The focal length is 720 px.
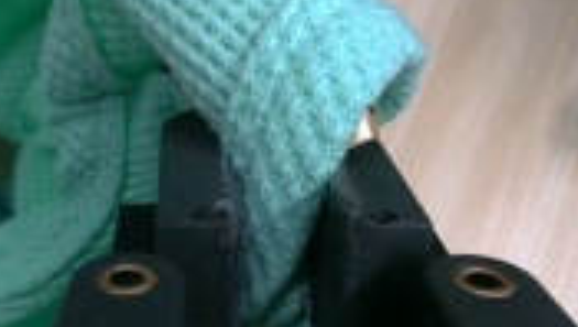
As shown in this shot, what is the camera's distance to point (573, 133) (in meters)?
0.252

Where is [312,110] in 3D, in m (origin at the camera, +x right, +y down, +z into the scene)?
(0.003, -0.007, 0.089)

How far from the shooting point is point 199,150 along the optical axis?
92 mm

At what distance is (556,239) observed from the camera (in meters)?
0.229

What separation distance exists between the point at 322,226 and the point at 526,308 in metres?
0.026

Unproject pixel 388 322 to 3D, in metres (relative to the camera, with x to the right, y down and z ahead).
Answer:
(0.010, 0.017, 0.081)

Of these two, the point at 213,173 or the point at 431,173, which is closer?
the point at 213,173

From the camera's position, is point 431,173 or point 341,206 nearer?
point 341,206

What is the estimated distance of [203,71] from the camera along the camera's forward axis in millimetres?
92

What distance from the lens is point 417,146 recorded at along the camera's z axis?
232 millimetres

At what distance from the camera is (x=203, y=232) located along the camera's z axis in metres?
0.077

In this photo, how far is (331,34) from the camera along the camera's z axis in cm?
9.2

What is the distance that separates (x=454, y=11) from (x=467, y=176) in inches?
2.69

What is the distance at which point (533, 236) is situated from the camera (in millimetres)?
228

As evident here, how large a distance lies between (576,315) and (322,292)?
0.504ft

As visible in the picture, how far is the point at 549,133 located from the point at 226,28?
7.24 inches

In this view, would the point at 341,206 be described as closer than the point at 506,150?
Yes
